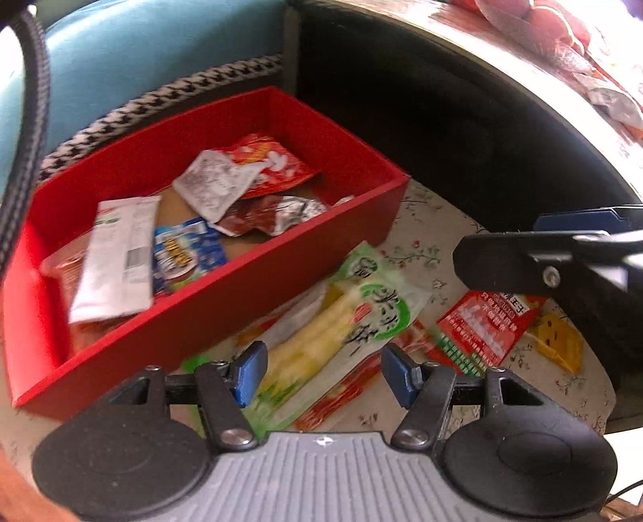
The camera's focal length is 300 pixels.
Which is further off, the red box at pixel 241,289 or the green-and-white packet at pixel 342,321?
=> green-and-white packet
From the camera, how far is the red packet at pixel 486,325 (mm)? Just the number.
=> 195
Guess how far the spot at 319,245 is from the lens. In mm, please. Just the number.
=> 172
Give me the depth of the spot at 411,152. In mm, please. Just the number.
=> 265
Quick one: the spot at 450,146 or the spot at 84,249, which is farther out from the camera?
=> spot at 450,146
what depth is the spot at 347,167 at
In mm, please. Just the number.
=> 228
